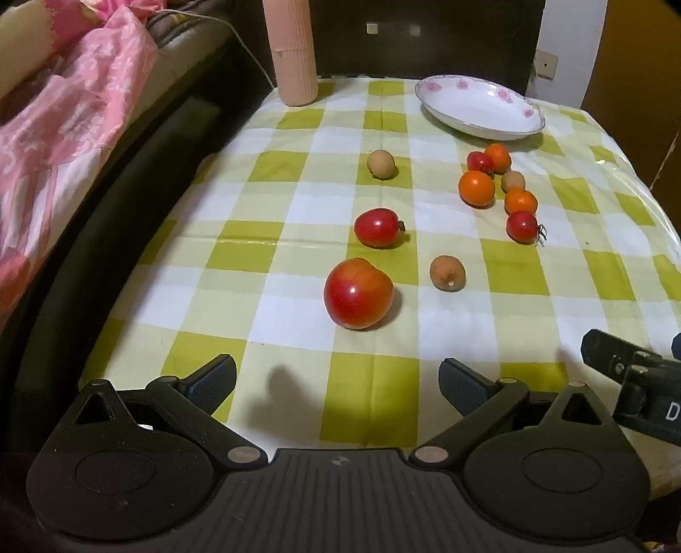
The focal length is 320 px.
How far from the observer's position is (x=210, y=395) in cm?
11.0

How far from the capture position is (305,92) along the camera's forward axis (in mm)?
391

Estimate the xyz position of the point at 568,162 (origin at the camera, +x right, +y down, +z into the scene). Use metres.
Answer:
(0.302, -0.166, 0.315)

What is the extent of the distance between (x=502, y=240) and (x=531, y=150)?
19.1 centimetres

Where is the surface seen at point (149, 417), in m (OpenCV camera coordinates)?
(-0.057, 0.039, 0.078)

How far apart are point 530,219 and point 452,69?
0.414 metres

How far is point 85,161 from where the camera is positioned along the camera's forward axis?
164 mm

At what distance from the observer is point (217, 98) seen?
0.424 metres

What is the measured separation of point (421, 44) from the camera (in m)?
0.427

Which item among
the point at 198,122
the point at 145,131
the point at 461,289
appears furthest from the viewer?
the point at 198,122

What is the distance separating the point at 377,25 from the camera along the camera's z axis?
399mm

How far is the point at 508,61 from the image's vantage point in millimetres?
419

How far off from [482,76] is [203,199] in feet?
1.767

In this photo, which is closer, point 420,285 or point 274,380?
point 274,380

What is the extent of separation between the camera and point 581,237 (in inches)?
9.85

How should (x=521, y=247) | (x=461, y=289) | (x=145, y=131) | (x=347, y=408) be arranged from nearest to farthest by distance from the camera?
(x=347, y=408)
(x=461, y=289)
(x=521, y=247)
(x=145, y=131)

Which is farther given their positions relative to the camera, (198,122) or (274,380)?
(198,122)

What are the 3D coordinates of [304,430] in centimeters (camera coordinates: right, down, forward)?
(-2.0, 8.2, 17.2)

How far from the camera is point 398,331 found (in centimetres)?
20.8

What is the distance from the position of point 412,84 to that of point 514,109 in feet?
0.557

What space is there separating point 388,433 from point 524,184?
0.270 m

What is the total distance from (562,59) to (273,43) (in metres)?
0.964

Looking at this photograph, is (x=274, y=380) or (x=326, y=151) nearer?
(x=274, y=380)
